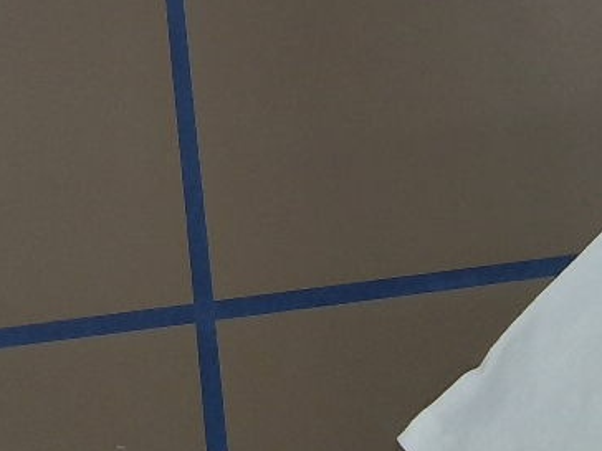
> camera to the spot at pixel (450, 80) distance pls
Around 42.3 centimetres.
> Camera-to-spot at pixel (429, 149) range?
Looks like 41.3 centimetres.
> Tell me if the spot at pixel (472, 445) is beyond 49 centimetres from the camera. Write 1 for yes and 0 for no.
0
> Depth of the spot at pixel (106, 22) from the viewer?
43.2 centimetres, roughly.
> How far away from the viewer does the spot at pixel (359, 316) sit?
39.1 centimetres or so.
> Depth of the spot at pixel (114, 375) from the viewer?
38.5 centimetres or so.
